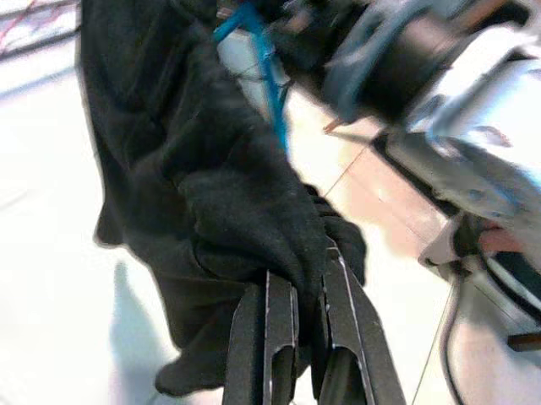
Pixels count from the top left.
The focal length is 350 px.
Operator: How far does the spot at pixel (x=153, y=65) lie from the point of view of this shot?
Robot: 0.135m
Operator: Along the viewing direction, how far away is the spot at pixel (x=231, y=341)?
Robot: 0.070m
Operator: Along the viewing direction, how far away is the spot at pixel (x=210, y=16)?
Robot: 0.129m
Operator: Which one is farther, camera-wise: the spot at pixel (x=276, y=153) or the spot at pixel (x=423, y=386)?
Robot: the spot at pixel (x=423, y=386)
Operator: Give me the direct distance from the spot at pixel (x=275, y=283) to the spot at pixel (x=153, y=65).
Robot: 0.102m
Operator: Between the spot at pixel (x=276, y=153) and the spot at pixel (x=265, y=178), how far is it?
Robot: 0.009m
